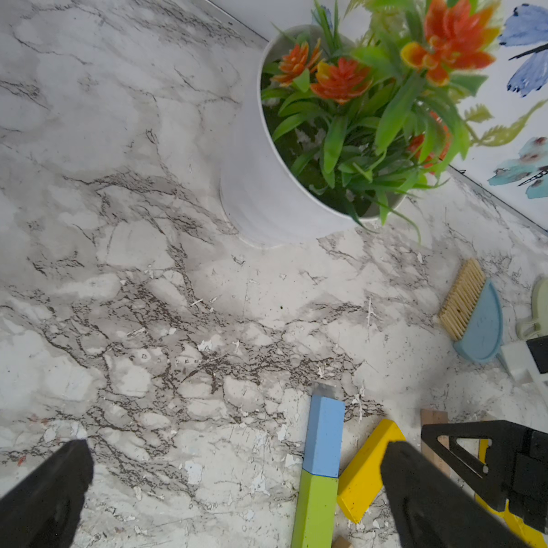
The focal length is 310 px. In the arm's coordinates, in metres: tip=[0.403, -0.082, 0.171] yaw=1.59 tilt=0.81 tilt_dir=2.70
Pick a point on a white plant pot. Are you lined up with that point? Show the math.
White plant pot: pixel (277, 213)
Spot straight below the gripper: (147, 396)
Offset right in the image ≈ 0.065 m
Offset up in the image ≈ 0.118 m
Image right, in the arm's axes = (cos(yaw), sin(yaw)) = (cos(1.59), sin(1.59)) = (-0.019, 1.000)
Image up, in the arm's axes = (-sin(yaw), cos(yaw)) = (-1.000, -0.019)
Move = offset right × image right + offset up × image up = 0.065 × (-0.019, 1.000) + 0.118 × (-1.000, -0.019) = (-0.119, 0.063) m
Goal = tip + move = (0.403, -0.082) + (-0.119, 0.063) = (0.284, -0.019) m
Distance to move = √((-0.119)² + 0.063²) = 0.135 m
Lined up (within 0.02 m)? 0.135 ≥ 0.02, so no
